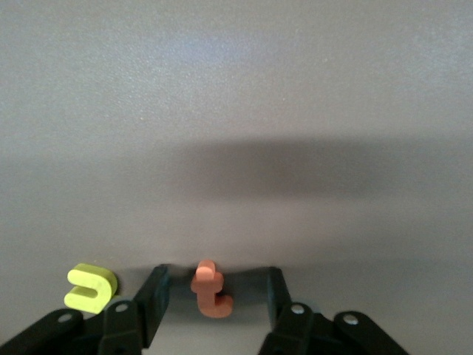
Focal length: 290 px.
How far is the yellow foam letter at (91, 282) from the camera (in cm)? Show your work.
True size ≈ 2.5 cm
Edges: (85, 311), (96, 266)
Apparent size = √((96 - 85)² + (311 - 266)²) = 46 px
Distance = focal length × true size / apparent size = 290 × 2.5 / 46 = 15.8 cm
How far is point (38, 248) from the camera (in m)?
0.156
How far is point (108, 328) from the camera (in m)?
0.103
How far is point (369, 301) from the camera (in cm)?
15.6
